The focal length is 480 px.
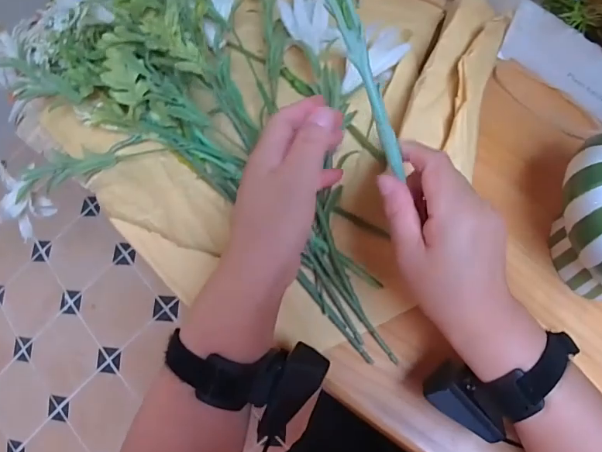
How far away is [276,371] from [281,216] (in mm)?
105

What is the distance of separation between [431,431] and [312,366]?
0.405 feet

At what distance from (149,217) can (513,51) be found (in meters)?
0.432

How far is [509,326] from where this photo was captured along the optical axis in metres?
0.262

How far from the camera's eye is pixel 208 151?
43.0 cm

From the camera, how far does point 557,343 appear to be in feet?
0.887

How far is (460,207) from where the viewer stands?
25.5 cm

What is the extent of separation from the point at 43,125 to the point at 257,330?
370 millimetres

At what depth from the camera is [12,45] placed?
1.482ft

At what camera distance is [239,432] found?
0.316 meters

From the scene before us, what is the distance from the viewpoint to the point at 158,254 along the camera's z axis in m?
0.375

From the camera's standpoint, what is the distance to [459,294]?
10.42 inches

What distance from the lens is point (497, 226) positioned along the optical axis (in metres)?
0.260

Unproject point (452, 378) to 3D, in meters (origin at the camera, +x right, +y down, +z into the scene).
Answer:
(0.102, 0.103, 0.300)

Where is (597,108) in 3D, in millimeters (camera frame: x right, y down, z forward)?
(331, -141, 454)

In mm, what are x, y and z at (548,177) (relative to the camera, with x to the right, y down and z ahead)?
(243, -51, 425)

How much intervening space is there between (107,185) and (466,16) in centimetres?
38.7

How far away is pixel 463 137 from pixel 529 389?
0.213 meters
